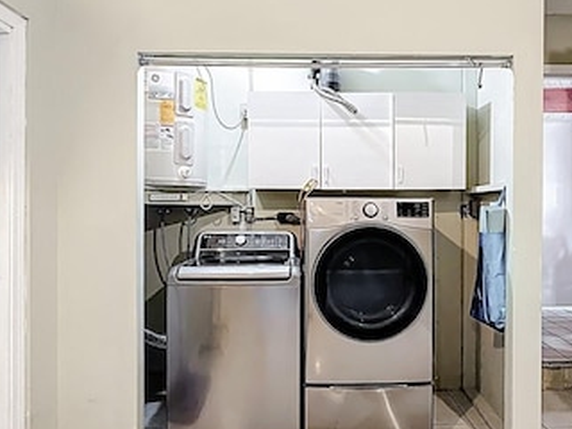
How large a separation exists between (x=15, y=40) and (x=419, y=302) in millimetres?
2124

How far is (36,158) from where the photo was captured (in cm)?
260

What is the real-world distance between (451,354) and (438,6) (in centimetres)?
229

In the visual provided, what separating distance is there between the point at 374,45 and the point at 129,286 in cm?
158

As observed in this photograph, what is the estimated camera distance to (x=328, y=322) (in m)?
2.98

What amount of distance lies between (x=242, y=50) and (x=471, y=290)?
2189mm

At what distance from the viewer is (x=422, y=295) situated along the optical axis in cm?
296

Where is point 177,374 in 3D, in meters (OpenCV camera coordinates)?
(-0.51, 0.77, 2.96)

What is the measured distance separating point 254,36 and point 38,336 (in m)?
1.62

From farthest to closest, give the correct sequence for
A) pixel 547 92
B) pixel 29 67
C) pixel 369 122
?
pixel 547 92 > pixel 369 122 > pixel 29 67

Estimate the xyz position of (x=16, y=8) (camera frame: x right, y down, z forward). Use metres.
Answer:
(-1.05, -0.81, 2.45)

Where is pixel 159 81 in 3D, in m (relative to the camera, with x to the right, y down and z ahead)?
(-0.66, -0.71, 3.26)

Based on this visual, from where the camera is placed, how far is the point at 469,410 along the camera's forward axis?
11.6 ft

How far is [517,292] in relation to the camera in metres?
2.74

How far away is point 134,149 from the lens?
2.82 m

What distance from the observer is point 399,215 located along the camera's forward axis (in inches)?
117

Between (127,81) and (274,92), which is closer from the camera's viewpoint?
(127,81)

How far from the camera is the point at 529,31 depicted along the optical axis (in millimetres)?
2721

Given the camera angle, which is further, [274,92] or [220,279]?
[274,92]

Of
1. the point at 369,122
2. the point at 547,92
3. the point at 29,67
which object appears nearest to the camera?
the point at 29,67

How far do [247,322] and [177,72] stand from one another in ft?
4.63

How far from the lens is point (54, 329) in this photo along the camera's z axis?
2.78 meters
